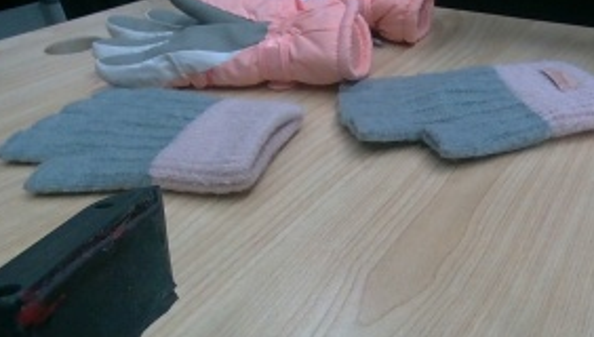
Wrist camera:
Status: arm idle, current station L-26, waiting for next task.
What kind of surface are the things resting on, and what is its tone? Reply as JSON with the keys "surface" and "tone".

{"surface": "wood-grain table", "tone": "light"}

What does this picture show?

It shows knitted grey and pink handwear and padded pink gloves lying on a wooden-looking table, with part of a dark gripper in the corner.

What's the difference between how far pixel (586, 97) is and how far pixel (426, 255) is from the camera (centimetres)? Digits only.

7.0

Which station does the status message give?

The station is L-26.

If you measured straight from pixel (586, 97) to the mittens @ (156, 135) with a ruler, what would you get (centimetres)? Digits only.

24.4

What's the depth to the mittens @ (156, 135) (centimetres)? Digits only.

26.0

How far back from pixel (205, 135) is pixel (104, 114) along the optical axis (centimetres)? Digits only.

4.8

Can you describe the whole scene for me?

Two knitted gloves or mittens, grey with pale pink cuffs, lie on a light wood-grain table. Behind them is a pair of puffy pink gloves, with grey and white on the one that shows most. A dark gripper part with red marks sticks in at the lower left.

